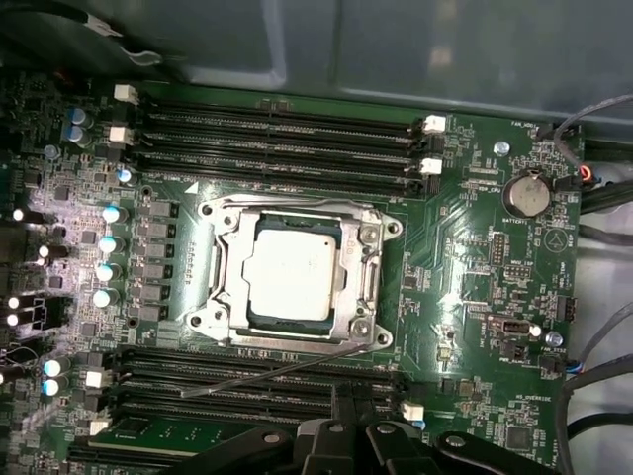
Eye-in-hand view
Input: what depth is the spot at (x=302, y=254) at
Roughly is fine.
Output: 19cm
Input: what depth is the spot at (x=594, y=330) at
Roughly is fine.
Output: 21cm
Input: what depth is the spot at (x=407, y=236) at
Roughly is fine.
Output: 20cm
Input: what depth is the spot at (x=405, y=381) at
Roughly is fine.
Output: 18cm
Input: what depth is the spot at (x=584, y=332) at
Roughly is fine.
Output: 21cm
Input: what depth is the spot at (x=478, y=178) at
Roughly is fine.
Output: 20cm
